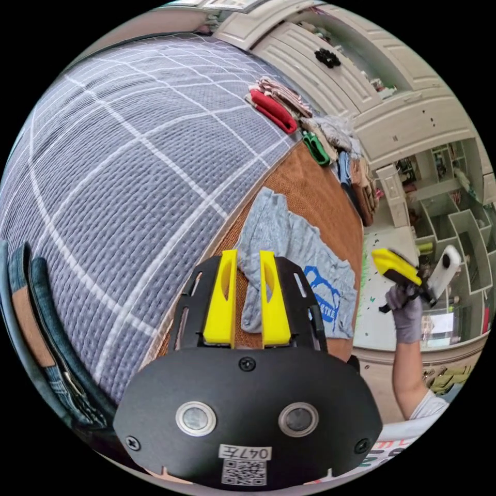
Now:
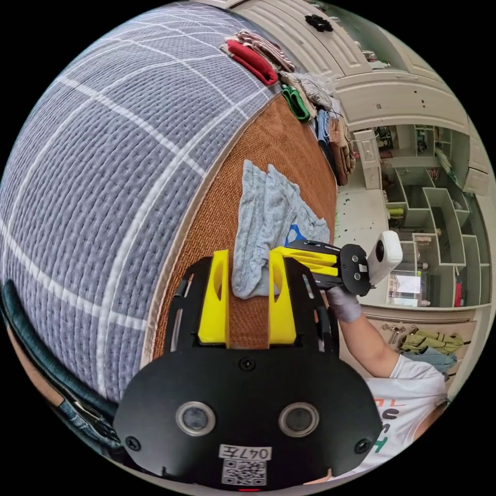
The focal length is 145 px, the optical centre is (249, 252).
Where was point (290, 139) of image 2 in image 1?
[311, 184]
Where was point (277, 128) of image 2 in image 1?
[297, 175]
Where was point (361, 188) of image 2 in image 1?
[389, 227]
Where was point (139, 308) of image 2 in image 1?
[154, 318]
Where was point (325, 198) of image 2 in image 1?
[349, 240]
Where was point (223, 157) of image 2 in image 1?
[244, 203]
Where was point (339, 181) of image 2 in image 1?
[365, 222]
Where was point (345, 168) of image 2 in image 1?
[369, 208]
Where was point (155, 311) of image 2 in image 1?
[167, 323]
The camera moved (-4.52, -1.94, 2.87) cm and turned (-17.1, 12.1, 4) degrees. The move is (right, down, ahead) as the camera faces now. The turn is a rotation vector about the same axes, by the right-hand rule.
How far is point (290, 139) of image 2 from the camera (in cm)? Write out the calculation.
In image 1: (311, 184)
Lens distortion: too large to triangulate
Estimated depth ≈ 59.7 cm
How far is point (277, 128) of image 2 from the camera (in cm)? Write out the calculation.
In image 1: (297, 175)
Lens distortion: too large to triangulate
Estimated depth ≈ 51.3 cm
